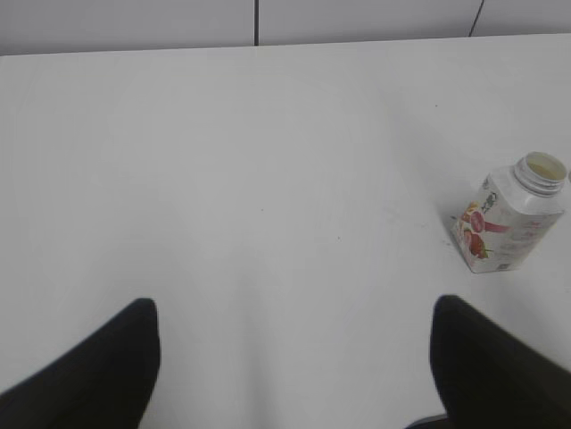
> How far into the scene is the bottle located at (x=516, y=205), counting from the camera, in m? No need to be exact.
0.33 meters
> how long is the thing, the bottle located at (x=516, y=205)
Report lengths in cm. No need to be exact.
12 centimeters
